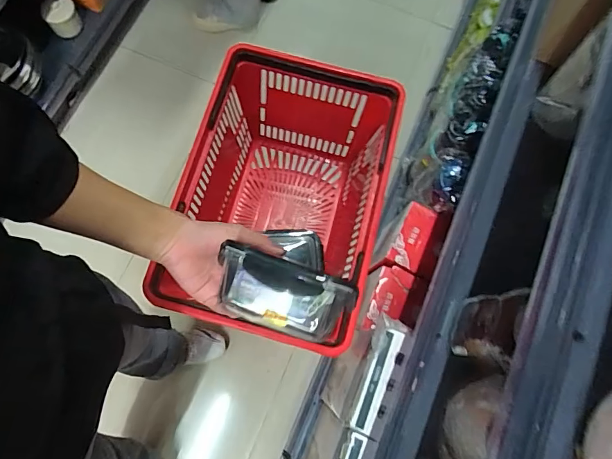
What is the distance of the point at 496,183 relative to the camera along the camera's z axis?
0.719 meters

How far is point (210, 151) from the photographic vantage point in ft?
2.279

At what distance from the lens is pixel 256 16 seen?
53.66 inches

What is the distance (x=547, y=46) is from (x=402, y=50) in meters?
1.050

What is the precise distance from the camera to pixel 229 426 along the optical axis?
4.833 ft

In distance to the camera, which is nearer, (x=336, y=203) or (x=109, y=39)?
(x=336, y=203)

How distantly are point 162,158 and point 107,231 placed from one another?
1146mm

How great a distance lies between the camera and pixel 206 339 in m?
1.182

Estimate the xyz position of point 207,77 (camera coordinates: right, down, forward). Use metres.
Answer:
(-0.347, -0.536, 1.418)

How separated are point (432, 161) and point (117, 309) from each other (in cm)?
80.2

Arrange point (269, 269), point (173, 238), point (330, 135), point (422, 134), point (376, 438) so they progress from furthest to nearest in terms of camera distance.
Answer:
point (422, 134)
point (330, 135)
point (376, 438)
point (173, 238)
point (269, 269)

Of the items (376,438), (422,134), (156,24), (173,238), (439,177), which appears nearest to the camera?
(173,238)

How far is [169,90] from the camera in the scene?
56.35 inches

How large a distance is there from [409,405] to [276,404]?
0.948m

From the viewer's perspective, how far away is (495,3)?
3.685 feet

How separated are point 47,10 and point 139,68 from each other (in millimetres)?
319

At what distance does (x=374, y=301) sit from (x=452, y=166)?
1.149 feet

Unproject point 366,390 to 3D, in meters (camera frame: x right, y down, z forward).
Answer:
(0.105, 0.280, 0.719)

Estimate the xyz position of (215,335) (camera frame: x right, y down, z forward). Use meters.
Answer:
(-0.270, 0.315, 1.197)

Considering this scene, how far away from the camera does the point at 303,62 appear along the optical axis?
0.699 metres

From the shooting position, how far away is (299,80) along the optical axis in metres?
0.733

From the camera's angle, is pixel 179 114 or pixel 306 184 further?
pixel 179 114

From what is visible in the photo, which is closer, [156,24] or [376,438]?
[376,438]
